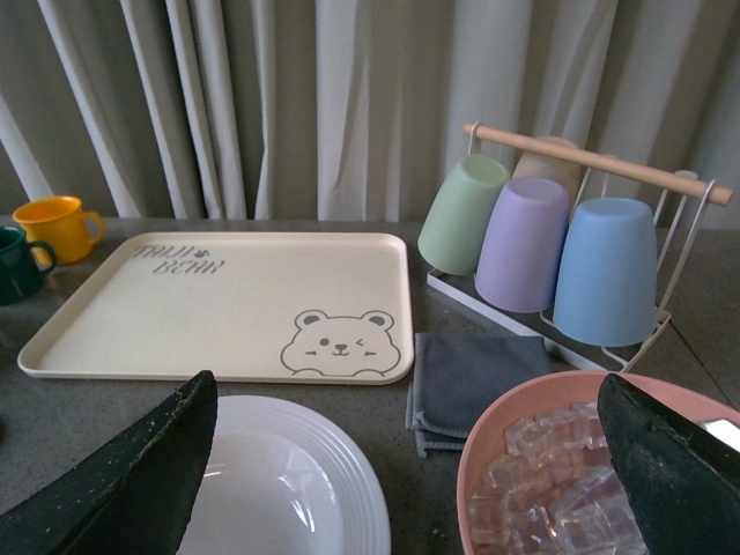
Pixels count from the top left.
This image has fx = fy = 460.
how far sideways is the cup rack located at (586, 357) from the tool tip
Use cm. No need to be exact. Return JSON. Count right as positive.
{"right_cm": 19}
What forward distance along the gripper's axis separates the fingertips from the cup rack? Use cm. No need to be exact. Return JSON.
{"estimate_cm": 26}
